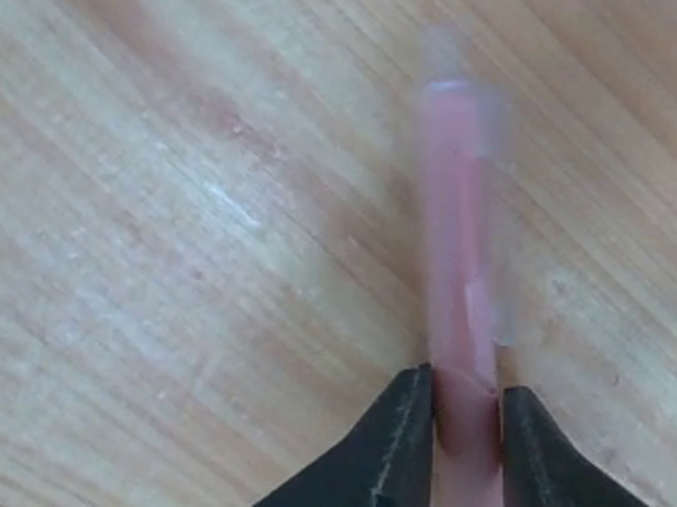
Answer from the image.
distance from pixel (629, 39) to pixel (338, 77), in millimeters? 51 millimeters
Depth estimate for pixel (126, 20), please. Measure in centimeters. 14.4 centimeters
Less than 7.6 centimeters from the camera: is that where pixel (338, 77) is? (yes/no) No
